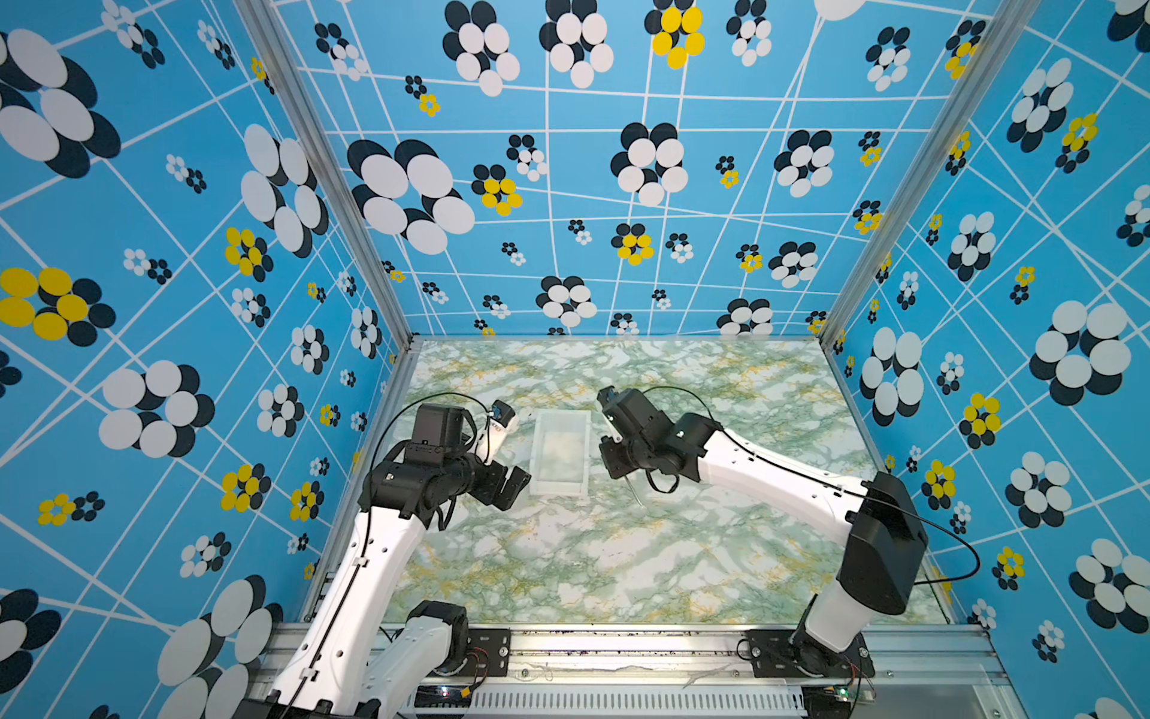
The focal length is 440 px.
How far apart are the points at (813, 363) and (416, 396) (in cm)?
103.2
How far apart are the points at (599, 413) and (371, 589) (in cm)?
69.1
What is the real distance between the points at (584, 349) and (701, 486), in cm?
48.3
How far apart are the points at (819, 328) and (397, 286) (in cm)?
114.7
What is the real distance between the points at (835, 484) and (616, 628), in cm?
51.0
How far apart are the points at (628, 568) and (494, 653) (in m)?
0.28
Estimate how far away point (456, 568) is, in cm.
84.5
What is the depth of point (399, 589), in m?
0.82
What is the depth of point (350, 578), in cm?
43.7
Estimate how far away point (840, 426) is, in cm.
104.2
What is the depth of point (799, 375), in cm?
114.3
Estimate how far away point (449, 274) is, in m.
1.10
